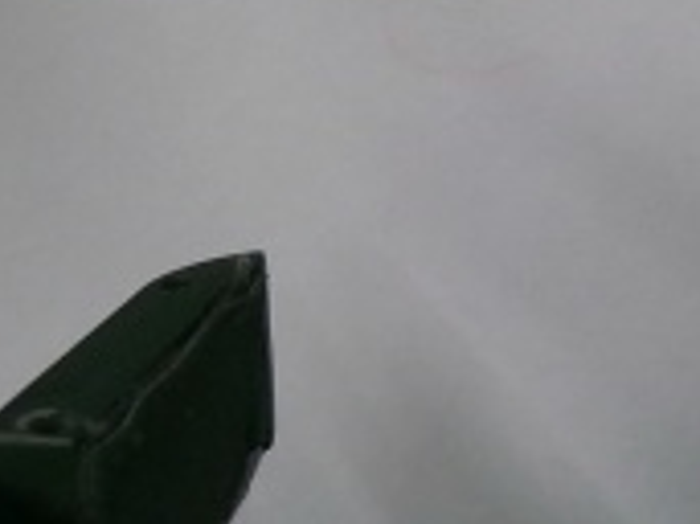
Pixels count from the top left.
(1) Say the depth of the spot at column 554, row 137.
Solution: 15.6 centimeters.
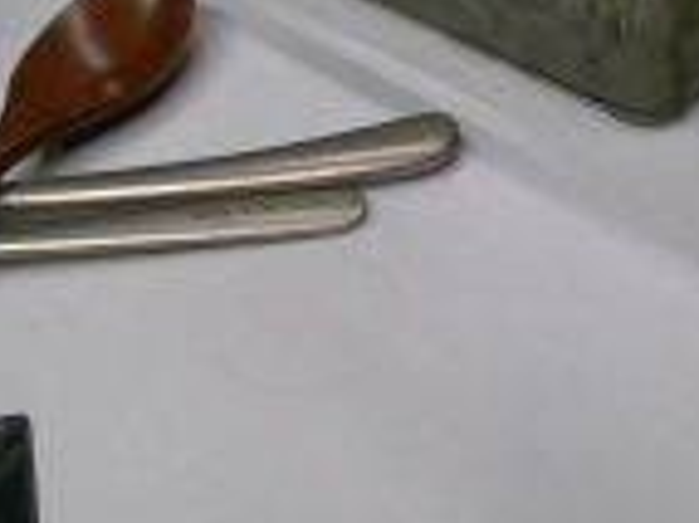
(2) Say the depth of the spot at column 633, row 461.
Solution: 17.9 centimeters.
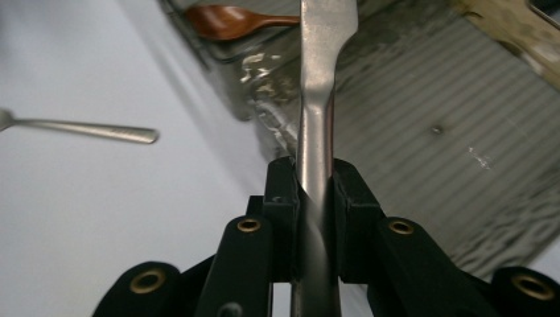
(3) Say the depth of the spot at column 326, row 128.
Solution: 10.2 centimeters.
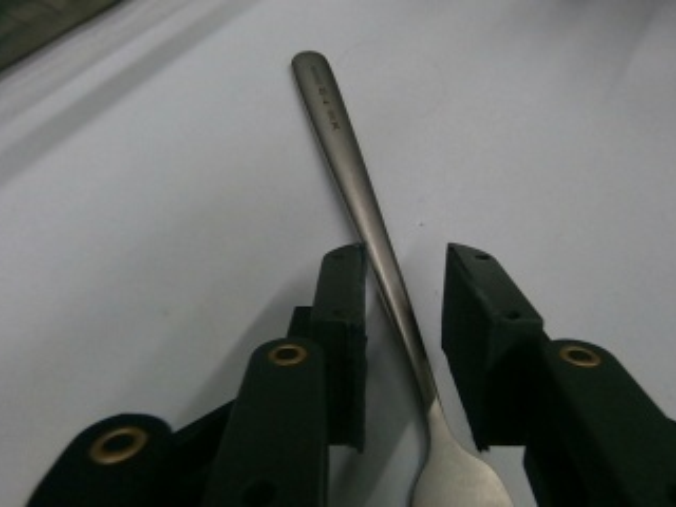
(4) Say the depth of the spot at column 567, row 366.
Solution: 6.4 centimeters.
